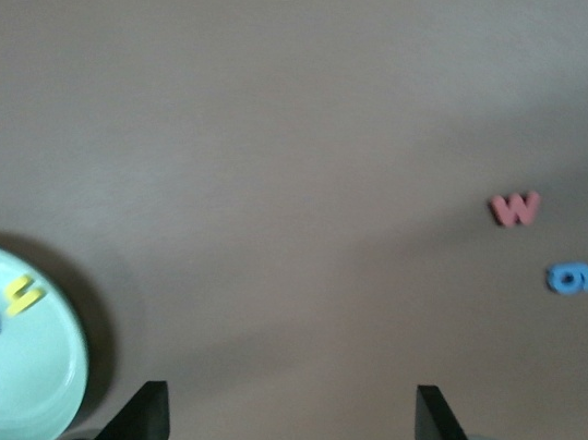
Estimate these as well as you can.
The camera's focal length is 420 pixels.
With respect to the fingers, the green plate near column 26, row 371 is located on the left.
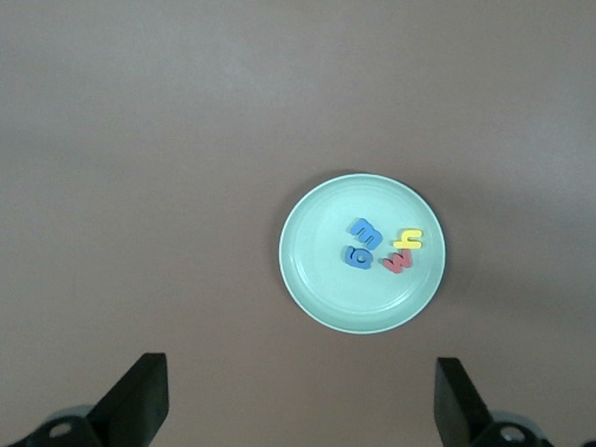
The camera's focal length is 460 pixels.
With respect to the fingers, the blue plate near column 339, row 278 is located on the right.
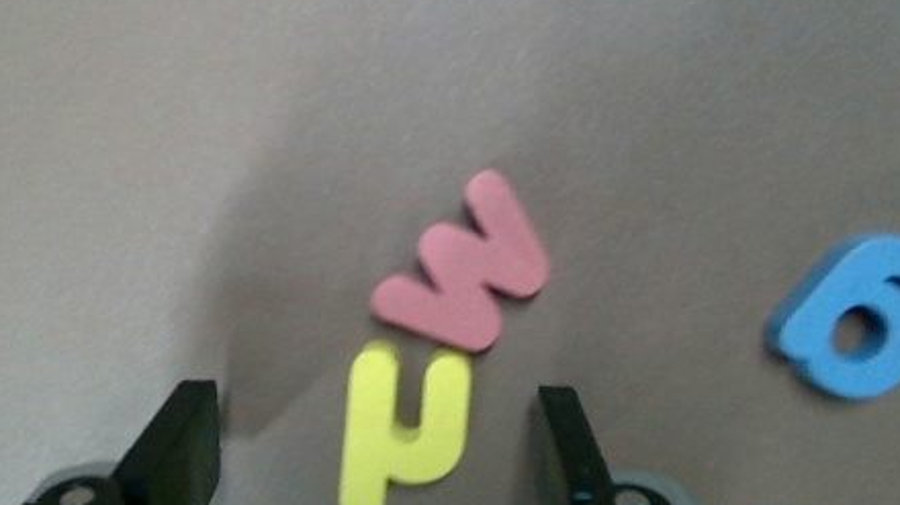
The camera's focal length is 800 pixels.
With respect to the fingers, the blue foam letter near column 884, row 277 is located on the right.
